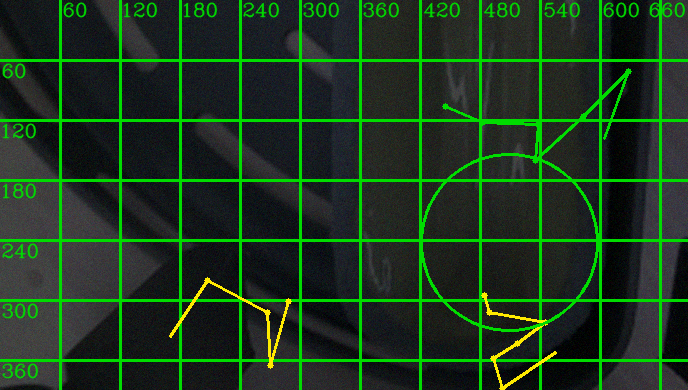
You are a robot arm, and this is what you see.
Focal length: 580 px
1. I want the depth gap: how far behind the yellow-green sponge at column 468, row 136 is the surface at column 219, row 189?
5.5 centimeters
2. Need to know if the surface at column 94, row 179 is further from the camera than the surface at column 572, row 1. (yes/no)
yes
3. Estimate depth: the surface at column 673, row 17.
17.8 centimeters
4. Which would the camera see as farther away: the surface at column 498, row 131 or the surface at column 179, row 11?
the surface at column 179, row 11
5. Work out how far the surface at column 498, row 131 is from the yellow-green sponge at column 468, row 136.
0.7 centimeters
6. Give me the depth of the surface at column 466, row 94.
14.1 centimeters
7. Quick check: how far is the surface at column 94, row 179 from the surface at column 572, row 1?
14.0 centimeters
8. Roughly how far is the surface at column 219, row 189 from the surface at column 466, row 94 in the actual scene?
9.2 centimeters
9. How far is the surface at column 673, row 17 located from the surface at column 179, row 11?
15.9 centimeters
